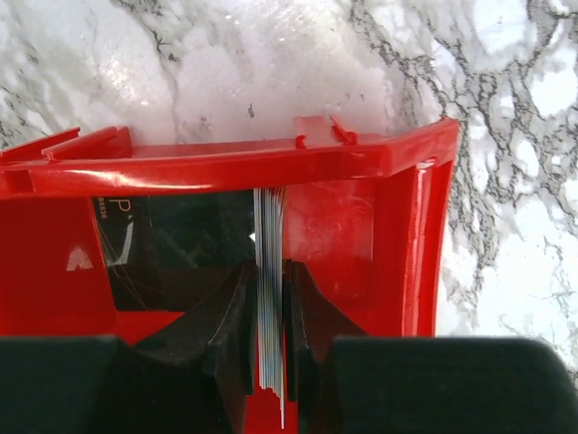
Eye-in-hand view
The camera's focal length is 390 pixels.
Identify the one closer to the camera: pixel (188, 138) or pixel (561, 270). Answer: It looks like pixel (188, 138) is nearer.
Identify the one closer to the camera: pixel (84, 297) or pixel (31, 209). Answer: It looks like pixel (31, 209) is nearer.
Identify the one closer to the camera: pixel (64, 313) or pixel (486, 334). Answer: It looks like pixel (64, 313) is nearer.
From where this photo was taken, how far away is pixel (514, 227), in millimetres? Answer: It's 204 mm away.
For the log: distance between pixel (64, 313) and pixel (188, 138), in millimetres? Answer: 101 mm or so.
